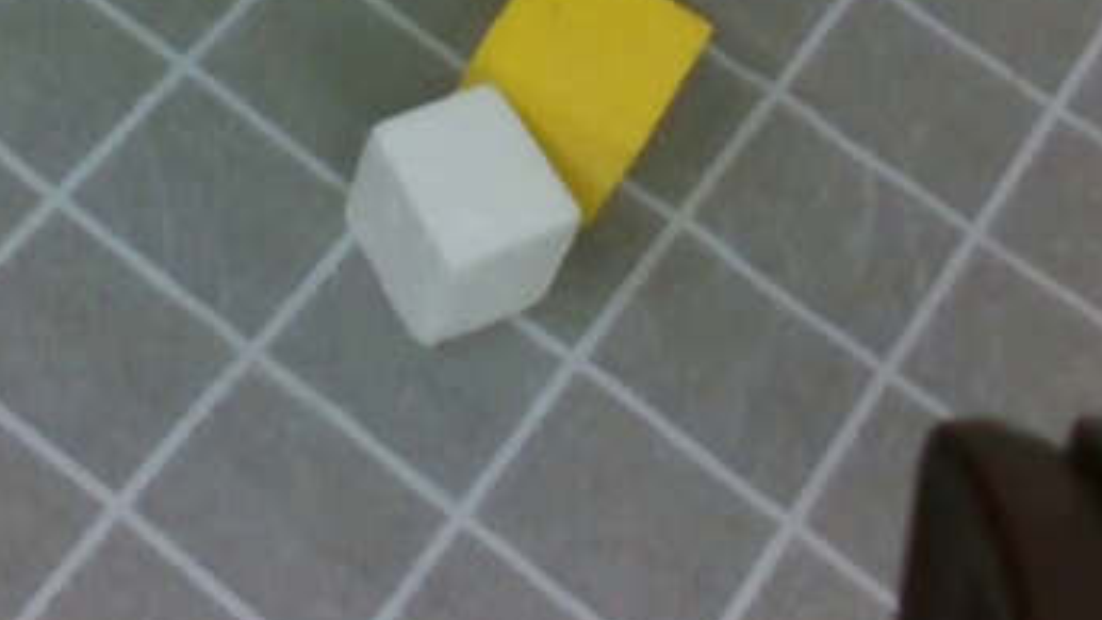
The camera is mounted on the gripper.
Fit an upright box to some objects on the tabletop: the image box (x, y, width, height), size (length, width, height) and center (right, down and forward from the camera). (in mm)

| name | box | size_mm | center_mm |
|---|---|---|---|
| white cube | [348, 86, 230, 259] | [36, 30, 40] | [-19, -15, 371] |

